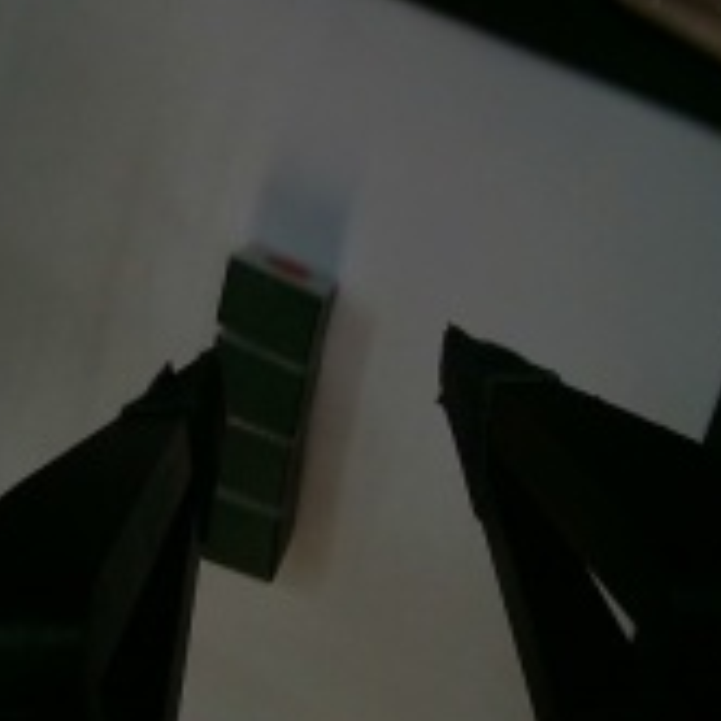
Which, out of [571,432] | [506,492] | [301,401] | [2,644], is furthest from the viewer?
[301,401]

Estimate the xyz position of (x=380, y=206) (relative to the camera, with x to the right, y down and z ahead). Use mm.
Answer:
(7, -45, 267)

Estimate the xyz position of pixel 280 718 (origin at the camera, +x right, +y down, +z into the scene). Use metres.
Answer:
(-0.035, 0.115, 0.296)

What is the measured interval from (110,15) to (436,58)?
0.14 meters

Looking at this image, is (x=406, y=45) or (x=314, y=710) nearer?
(x=406, y=45)

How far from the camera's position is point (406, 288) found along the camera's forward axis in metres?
0.27

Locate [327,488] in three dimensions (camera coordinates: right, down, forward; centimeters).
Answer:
(-1.4, 3.9, 28.2)

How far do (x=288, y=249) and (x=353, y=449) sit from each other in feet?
0.22

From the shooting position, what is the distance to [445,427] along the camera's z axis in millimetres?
273

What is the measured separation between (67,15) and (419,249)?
167mm

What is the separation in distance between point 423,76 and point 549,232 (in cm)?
6.5

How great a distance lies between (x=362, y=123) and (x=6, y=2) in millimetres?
163

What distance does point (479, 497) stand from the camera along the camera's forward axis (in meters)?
0.13

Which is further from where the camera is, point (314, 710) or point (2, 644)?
point (314, 710)

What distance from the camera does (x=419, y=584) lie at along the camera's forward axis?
282mm

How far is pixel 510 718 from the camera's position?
0.28 metres

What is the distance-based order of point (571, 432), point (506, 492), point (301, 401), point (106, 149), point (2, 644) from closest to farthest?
point (2, 644)
point (571, 432)
point (506, 492)
point (301, 401)
point (106, 149)

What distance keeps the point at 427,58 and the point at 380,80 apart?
0.02 m

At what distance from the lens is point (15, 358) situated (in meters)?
0.29

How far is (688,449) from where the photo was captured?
94 mm

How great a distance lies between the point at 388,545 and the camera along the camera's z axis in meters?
0.28

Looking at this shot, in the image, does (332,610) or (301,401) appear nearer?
(301,401)

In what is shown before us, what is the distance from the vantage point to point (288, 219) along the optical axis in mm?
271
